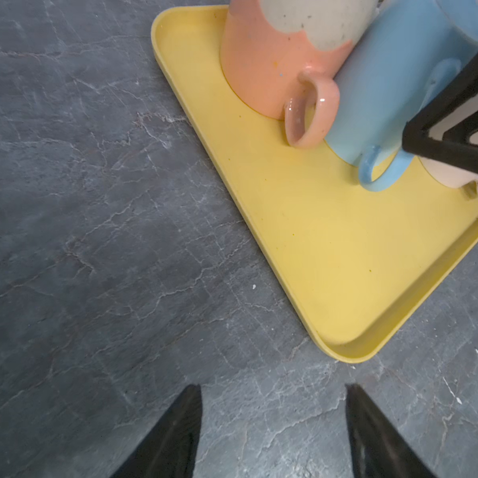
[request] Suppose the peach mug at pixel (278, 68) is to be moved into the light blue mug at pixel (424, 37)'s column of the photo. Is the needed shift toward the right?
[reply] yes
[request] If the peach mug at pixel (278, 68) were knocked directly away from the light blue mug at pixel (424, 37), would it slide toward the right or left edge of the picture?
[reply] left
